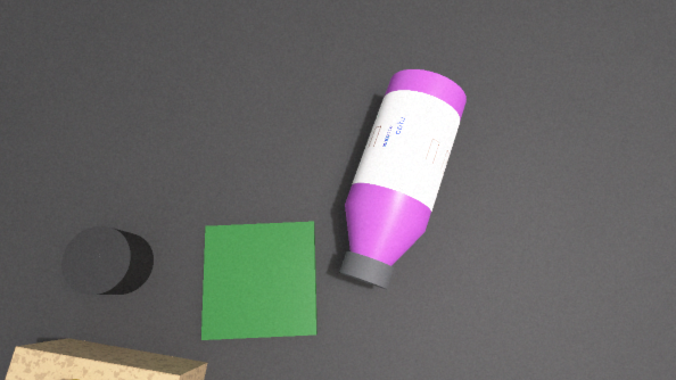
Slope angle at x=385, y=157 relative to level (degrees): 26
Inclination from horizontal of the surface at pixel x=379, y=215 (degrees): 27
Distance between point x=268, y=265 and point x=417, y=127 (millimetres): 128
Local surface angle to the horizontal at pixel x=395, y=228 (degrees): 33
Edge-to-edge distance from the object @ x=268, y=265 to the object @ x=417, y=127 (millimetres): 22
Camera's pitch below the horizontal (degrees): 76
